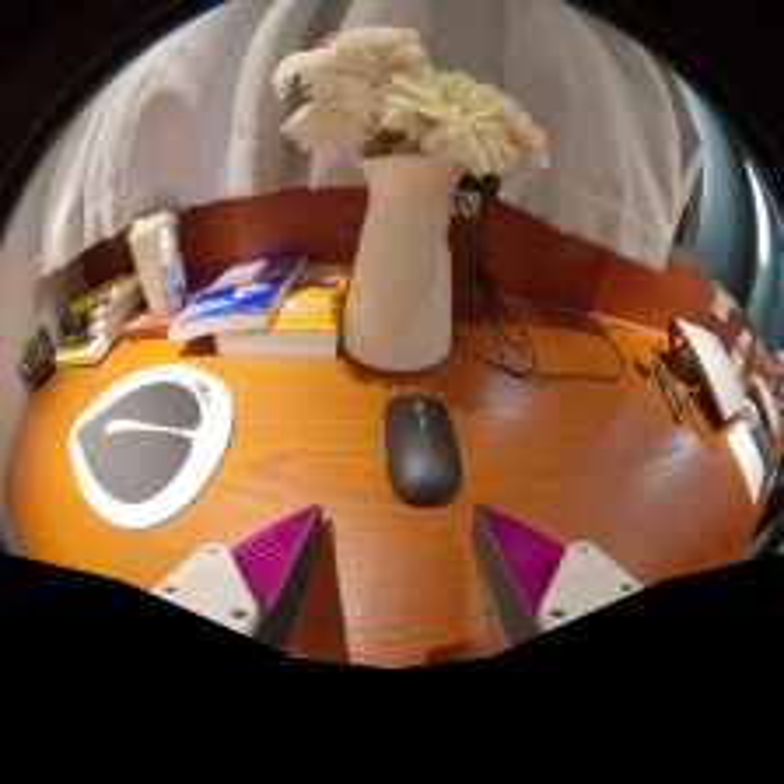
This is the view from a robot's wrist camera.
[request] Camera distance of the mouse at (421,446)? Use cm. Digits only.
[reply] 22.6
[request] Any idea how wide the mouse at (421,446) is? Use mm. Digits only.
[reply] 53
